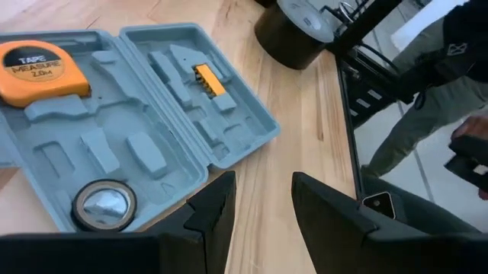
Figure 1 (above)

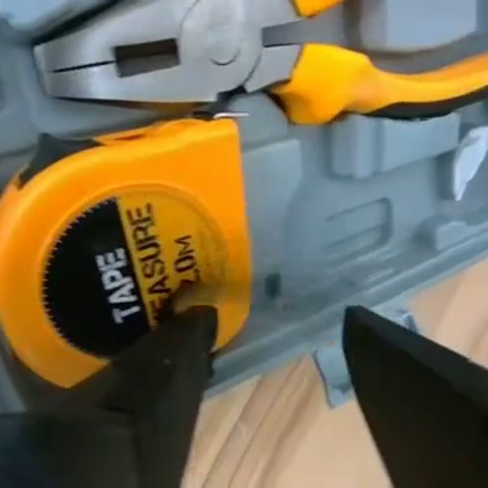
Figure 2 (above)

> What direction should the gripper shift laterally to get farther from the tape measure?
right
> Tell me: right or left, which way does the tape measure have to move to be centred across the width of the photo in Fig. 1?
right
